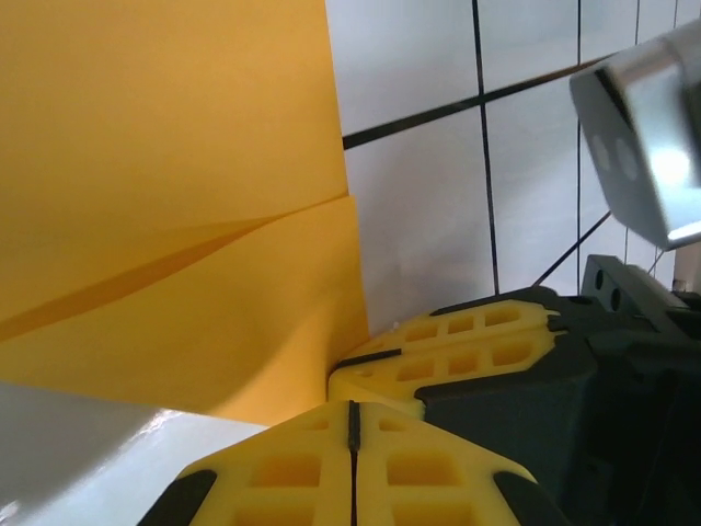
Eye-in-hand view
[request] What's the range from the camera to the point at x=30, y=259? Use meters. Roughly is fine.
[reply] Close to 0.08 m.
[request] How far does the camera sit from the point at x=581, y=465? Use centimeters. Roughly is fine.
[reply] Its depth is about 10 cm.
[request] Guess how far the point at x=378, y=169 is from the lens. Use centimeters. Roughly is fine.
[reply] I'd estimate 13 cm.
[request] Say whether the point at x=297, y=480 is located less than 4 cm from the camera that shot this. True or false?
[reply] False
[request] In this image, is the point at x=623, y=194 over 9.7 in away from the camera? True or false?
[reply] False
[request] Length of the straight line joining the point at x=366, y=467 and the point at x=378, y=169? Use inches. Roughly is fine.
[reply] About 4 in.
